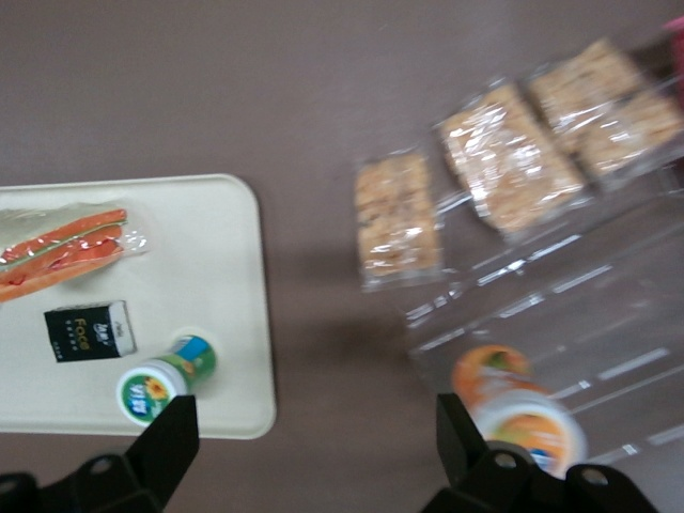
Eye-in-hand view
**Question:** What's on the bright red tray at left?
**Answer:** That tray is off-white, not red; it holds a wrapped sandwich, a small black box and a green canister.

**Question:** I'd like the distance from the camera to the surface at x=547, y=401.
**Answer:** 21.9 cm

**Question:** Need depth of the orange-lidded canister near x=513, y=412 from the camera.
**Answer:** 21.4 cm

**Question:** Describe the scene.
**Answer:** An off-white tray on a grey-brown surface holds a wrapped sandwich-like item, a small black box and a green canister. To the right are clear-wrapped tan snack blocks and a clear plastic container with an orange and white canister. Two black gripper fingers show at the bottom edge.

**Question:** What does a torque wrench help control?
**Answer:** How tightly a fastener is turned.

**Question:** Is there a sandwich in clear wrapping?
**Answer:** Yes, a sandwich-like item with an orange filling is in clear wrapping.

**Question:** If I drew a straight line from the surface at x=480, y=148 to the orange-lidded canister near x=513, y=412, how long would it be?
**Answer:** 20.3 cm

